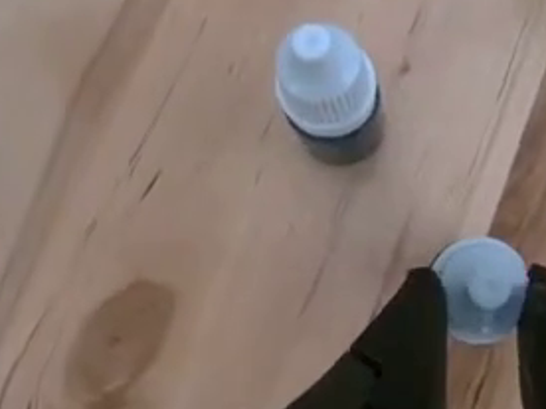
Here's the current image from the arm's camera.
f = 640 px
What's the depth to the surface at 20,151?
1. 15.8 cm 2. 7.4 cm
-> 1. 15.8 cm
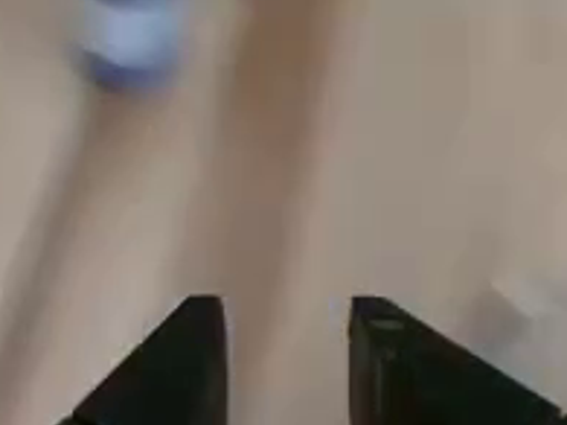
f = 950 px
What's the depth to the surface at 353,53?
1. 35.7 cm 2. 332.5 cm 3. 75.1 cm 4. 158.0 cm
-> 1. 35.7 cm
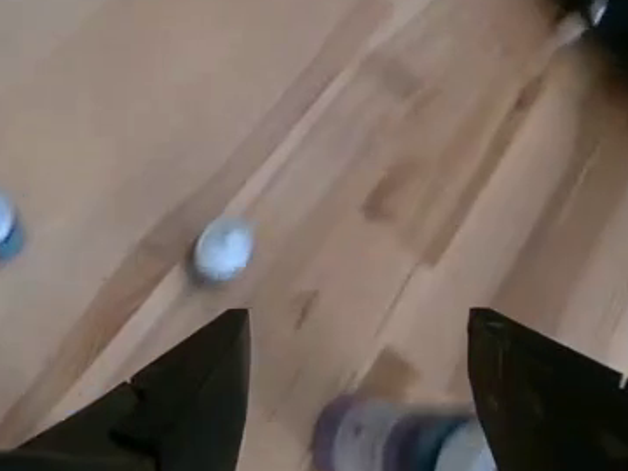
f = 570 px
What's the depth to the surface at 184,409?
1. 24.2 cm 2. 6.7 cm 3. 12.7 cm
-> 2. 6.7 cm
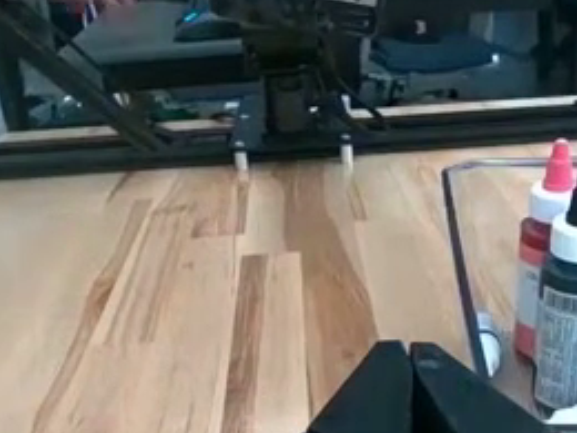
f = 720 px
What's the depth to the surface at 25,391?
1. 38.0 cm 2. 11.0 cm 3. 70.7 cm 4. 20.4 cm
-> 1. 38.0 cm
